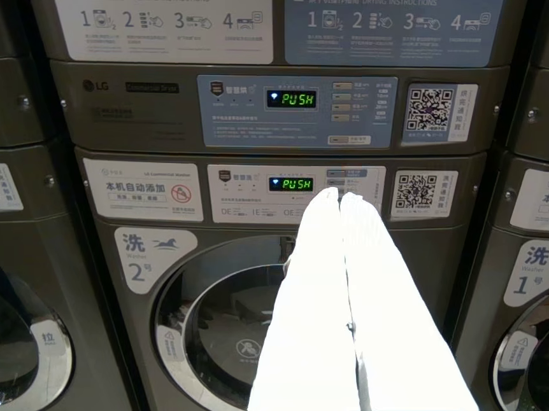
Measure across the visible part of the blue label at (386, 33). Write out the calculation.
Actual size ≈ 28.2 cm
Edges: (285, 33), (495, 33)
Size in pixels = 495 - 285 = 210 px
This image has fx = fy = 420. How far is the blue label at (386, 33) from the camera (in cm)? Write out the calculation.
Distance from the camera = focal length * actual size / size in pixels = 420 * 28.2 / 210 = 56.4 cm
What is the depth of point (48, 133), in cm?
67.7
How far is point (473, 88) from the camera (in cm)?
60.1
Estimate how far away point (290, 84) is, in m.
0.584
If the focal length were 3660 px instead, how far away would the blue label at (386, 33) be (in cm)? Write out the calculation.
Distance from the camera = focal length * actual size / size in pixels = 3660 * 28.2 / 210 = 491.5 cm
